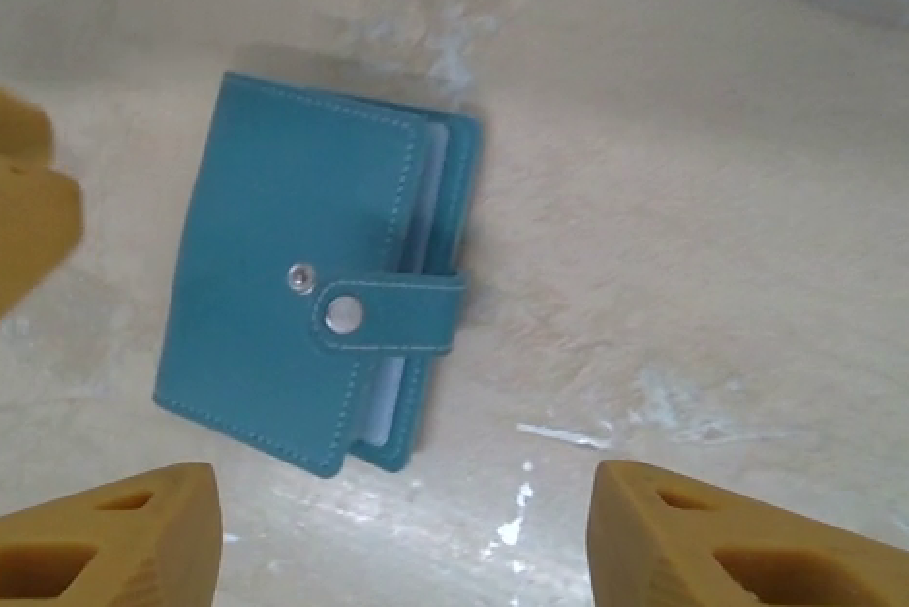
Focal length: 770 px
**How far does the hand need to go straight ahead to be even with the card holder at pixel (x=301, y=276), in m? Answer in JSON.**
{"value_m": 0.119}

**what's the side-to-side gap from the fingers to the card holder at pixel (x=301, y=276)
[m] Answer in JSON. Use signs: + is left.**
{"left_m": 0.030}

